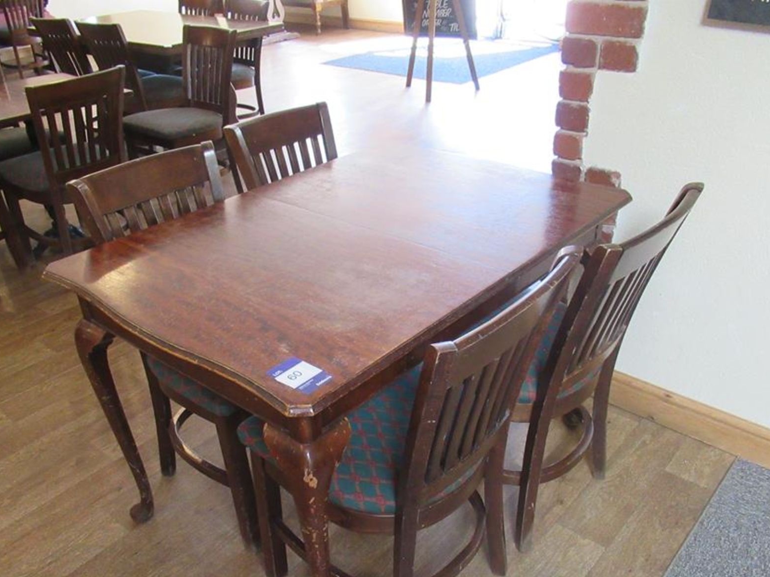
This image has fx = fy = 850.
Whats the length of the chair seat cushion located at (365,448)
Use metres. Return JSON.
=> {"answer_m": 0.493}
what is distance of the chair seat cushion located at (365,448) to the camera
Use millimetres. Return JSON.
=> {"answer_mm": 1933}
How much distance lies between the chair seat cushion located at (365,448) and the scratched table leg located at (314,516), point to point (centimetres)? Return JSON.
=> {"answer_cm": 21.7}
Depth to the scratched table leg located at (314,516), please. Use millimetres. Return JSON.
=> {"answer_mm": 1796}
